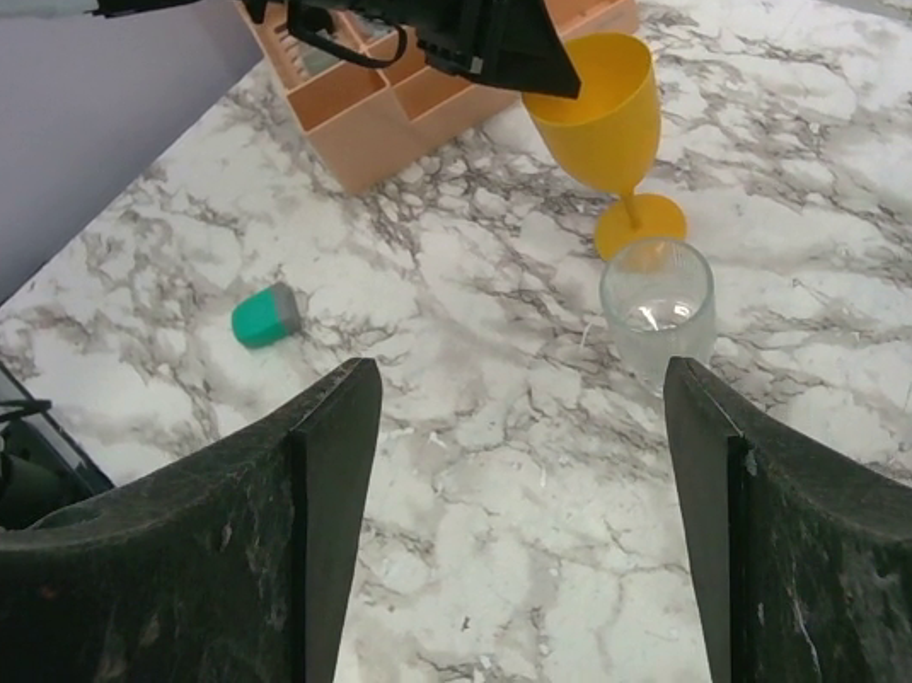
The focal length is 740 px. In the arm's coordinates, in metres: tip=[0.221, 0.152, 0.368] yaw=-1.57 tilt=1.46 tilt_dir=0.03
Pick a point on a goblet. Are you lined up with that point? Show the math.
Goblet: at (599, 128)
Going straight down, the gripper lands at: (676, 635)
Error right in the picture ≈ -0.008 m
Error up in the picture ≈ 0.254 m
Picture right, in the arm's axes = (cos(yaw), sin(yaw)) = (cos(-1.57), sin(-1.57)) = (0.001, -1.000)
Picture up, in the arm's axes = (-sin(yaw), cos(yaw)) = (1.000, 0.001)
Move = error right × picture right + error up × picture up = -0.008 × (0.001, -1.000) + 0.254 × (1.000, 0.001) = (0.254, 0.008) m
Goal = tip + move = (0.221, 0.152) + (0.254, 0.008) = (0.475, 0.160) m
Length of the move = √(0.254² + 0.008²) = 0.254 m
Lined up (within 0.02 m)? 0.254 ≥ 0.02, so no
